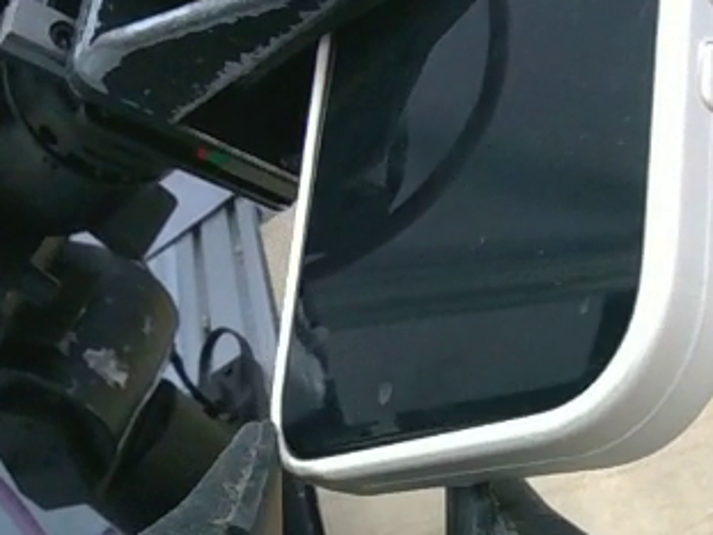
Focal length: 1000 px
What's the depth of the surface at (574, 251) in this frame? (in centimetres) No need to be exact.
10 cm, roughly.
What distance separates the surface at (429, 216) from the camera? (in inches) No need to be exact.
About 5 in from the camera.
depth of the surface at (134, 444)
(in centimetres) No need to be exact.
Close to 39 cm.
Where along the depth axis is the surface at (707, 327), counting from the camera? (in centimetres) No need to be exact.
I'd estimate 9 cm.
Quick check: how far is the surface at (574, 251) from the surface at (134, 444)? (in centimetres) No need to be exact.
I get 32 cm.
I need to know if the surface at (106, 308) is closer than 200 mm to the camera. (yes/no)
no
